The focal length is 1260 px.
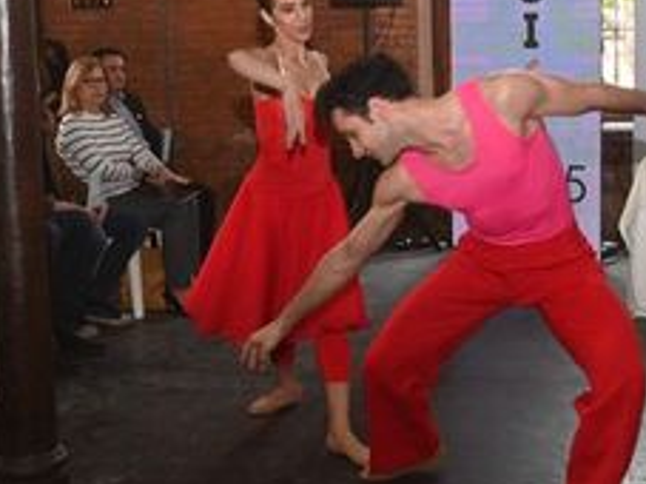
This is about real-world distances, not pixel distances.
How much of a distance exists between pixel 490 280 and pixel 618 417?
444 mm

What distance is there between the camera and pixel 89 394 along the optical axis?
4.76 metres

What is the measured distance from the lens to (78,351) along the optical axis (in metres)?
5.30

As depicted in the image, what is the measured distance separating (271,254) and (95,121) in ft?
6.91

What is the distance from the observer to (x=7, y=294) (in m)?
3.41

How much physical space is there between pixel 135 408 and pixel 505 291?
1915mm

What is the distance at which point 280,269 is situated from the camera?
13.2 feet

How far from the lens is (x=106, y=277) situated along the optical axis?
5788mm

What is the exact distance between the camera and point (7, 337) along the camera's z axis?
11.3 ft

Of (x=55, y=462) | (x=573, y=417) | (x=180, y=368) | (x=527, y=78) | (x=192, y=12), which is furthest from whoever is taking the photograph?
(x=192, y=12)

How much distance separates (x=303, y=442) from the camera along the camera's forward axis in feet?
13.6

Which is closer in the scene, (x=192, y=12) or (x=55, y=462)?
(x=55, y=462)

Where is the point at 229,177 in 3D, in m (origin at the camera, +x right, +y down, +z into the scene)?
(-0.62, -0.43, 8.47)

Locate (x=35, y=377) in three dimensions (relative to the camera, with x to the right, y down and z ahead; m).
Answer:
(-0.77, 0.36, 3.46)

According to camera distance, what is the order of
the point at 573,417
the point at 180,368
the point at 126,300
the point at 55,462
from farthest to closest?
the point at 126,300
the point at 180,368
the point at 573,417
the point at 55,462

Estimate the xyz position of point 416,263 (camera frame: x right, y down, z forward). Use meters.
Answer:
(0.53, 0.12, 7.07)

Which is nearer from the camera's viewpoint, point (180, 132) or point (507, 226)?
point (507, 226)

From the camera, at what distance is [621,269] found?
22.4ft

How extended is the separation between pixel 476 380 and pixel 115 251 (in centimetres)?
189

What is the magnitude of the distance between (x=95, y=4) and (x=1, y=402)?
18.1ft

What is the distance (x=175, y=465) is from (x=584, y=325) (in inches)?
61.4

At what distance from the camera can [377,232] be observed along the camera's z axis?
9.89 ft

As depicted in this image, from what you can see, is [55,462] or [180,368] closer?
[55,462]
